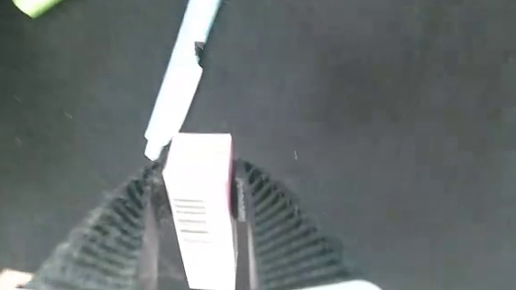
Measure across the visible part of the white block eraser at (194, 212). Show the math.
True size ≈ 1.7 cm
Edge pixels: (173, 213), (230, 211)
Apparent size = √((230 − 173)² + (213 − 211)²) = 57 px
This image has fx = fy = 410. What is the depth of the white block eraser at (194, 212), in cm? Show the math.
Depth = focal length × true size / apparent size = 410 × 1.7 / 57 = 12.2 cm
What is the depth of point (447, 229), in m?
0.272
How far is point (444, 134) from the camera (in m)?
0.256
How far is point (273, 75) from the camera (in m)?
0.237
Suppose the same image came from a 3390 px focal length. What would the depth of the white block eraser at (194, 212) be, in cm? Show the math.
Depth = focal length × true size / apparent size = 3390 × 1.7 / 57 = 101.1 cm
